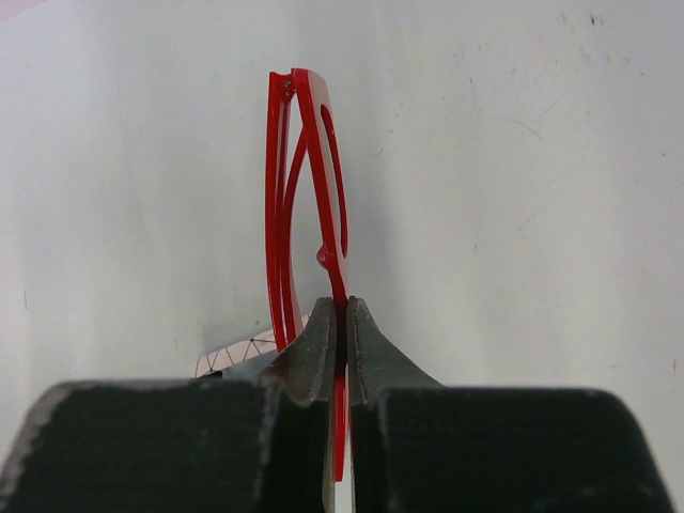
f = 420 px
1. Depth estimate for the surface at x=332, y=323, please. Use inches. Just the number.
4.6
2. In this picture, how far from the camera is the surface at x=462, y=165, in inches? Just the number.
14.9
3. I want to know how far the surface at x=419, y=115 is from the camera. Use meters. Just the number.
0.391
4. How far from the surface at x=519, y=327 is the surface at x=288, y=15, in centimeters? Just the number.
38.9
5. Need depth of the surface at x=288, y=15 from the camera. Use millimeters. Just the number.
439
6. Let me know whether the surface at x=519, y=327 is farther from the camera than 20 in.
no
